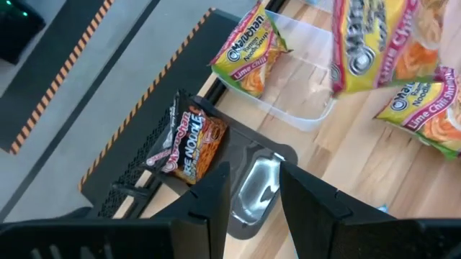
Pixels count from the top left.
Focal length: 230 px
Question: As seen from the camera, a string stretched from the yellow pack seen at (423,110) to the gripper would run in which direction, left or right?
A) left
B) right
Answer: A) left

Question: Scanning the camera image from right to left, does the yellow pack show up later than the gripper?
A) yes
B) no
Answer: B) no

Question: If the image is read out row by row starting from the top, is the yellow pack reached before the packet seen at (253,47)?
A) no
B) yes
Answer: A) no

